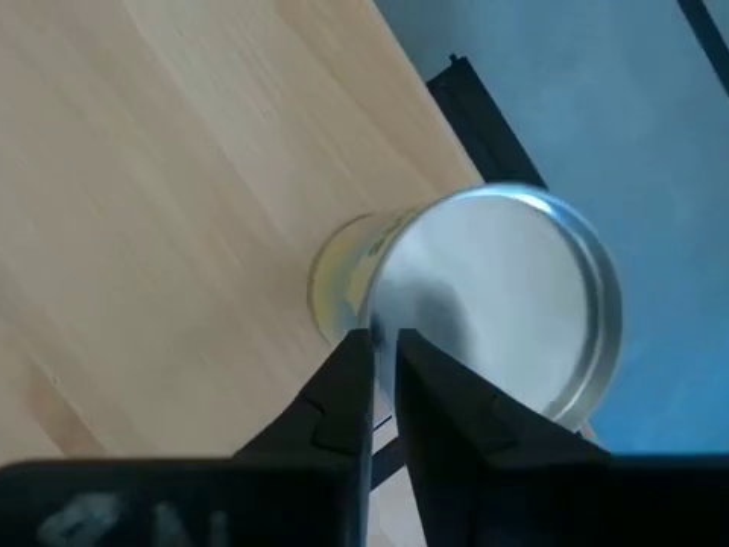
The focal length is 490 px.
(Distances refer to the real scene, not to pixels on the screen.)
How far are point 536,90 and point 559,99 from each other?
6.6 cm

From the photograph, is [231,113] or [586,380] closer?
[586,380]

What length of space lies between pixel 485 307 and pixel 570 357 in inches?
1.11

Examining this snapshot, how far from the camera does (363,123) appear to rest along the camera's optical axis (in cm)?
20.7

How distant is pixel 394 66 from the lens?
20.8 centimetres

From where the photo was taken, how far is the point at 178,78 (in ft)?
0.616

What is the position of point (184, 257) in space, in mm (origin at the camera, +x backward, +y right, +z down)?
(-192, -73, -6)

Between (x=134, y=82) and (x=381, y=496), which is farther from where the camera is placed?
(x=381, y=496)

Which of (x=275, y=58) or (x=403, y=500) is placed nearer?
(x=275, y=58)

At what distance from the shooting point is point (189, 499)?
33 mm

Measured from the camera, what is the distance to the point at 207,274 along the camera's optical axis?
19.5 cm

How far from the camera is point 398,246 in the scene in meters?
0.118

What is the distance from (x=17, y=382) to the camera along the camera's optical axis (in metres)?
0.181

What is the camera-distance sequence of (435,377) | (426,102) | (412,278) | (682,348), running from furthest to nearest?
(682,348) → (426,102) → (412,278) → (435,377)

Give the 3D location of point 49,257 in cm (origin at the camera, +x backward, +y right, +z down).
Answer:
(-18.0, -12.2, -0.6)

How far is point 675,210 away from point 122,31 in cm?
150.2

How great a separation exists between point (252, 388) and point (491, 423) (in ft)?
0.503

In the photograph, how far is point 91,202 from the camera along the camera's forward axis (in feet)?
0.599

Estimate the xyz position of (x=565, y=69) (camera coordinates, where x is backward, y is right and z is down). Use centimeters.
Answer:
(-125.6, 50.1, -51.2)

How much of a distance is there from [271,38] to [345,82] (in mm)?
35

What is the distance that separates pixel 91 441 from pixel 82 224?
88mm

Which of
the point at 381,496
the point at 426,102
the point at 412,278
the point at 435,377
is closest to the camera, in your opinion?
the point at 435,377

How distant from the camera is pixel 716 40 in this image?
1.387 metres
